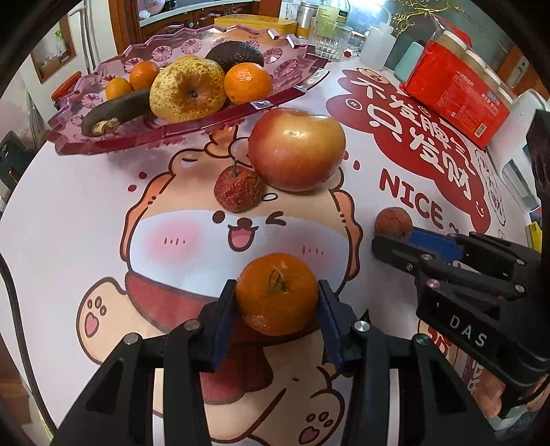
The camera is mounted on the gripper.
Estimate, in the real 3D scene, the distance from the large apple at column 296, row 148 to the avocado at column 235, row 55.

Just about 12.9 cm.

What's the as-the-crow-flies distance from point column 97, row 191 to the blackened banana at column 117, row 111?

Just about 7.3 cm.

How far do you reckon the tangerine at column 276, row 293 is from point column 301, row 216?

Straight line: 7.4 cm.

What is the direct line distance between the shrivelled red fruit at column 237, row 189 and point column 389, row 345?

About 11.8 cm.

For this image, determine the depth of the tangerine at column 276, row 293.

It's about 9.5 cm away.

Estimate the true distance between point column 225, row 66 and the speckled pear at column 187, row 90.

Approximately 5.0 cm.

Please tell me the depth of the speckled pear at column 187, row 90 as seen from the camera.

12.9 cm.

